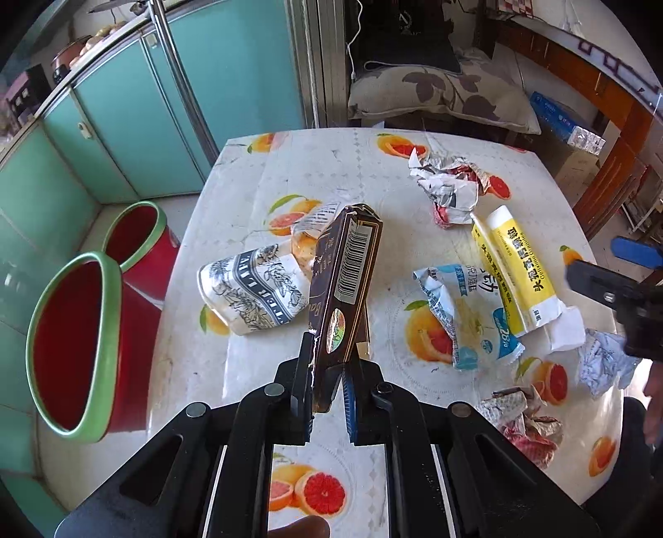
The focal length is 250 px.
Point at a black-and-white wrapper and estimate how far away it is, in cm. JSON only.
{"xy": [259, 288], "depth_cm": 18.0}
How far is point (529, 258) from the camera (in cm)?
17.4
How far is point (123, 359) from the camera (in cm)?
17.2
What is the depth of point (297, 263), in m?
0.174
